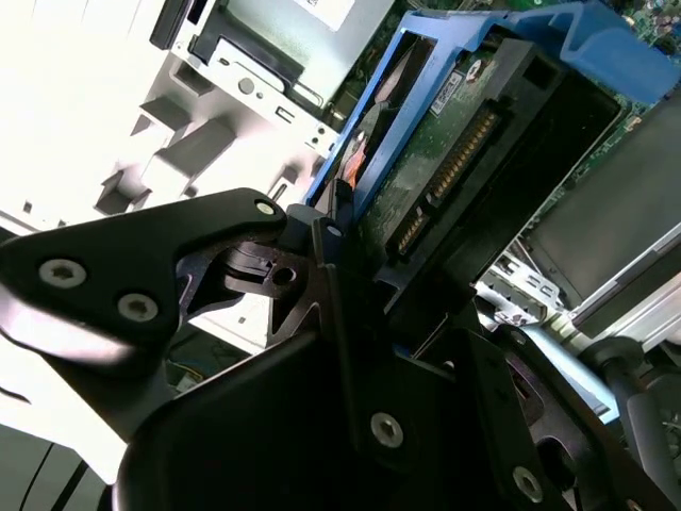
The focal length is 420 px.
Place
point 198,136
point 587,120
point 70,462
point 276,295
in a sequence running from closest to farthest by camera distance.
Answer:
point 587,120 → point 276,295 → point 198,136 → point 70,462

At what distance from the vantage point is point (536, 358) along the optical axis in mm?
120

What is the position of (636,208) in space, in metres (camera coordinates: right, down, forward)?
(0.239, -0.036, 0.334)

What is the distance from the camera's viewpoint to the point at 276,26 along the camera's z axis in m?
0.235

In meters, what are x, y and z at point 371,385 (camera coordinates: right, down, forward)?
(0.006, 0.023, 0.074)

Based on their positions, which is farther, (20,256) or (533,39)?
(533,39)

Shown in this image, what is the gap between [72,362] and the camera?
65 millimetres

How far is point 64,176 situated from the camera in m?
0.453

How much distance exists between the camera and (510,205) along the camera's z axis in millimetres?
103

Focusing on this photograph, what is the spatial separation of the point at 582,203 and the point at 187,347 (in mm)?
1538

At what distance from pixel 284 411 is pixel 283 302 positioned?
0.048 meters

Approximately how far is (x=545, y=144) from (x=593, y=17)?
0.026 metres

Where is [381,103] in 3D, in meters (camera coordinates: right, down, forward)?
(0.017, -0.062, 0.174)

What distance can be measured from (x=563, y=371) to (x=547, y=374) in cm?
47.3

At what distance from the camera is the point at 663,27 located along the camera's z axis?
347 mm

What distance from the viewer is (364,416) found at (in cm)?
6.8

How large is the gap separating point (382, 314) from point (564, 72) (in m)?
0.065

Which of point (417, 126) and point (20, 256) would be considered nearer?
point (20, 256)

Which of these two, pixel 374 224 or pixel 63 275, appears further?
pixel 374 224

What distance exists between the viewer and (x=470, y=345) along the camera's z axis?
102 mm

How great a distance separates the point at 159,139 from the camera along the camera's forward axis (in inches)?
16.57

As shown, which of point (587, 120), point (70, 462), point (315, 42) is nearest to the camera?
point (587, 120)

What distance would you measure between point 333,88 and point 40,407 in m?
0.224
